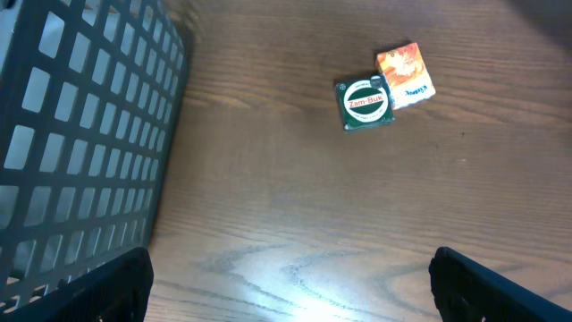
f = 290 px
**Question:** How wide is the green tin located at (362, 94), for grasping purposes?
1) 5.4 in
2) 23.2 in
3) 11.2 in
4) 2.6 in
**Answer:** 4) 2.6 in

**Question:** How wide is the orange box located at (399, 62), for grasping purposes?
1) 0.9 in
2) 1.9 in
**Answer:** 2) 1.9 in

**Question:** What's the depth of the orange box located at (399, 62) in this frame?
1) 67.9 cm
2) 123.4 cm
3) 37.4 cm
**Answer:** 3) 37.4 cm

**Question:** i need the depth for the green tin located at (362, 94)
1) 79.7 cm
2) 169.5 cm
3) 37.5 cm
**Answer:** 3) 37.5 cm

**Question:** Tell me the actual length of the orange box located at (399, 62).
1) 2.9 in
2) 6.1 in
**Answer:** 1) 2.9 in

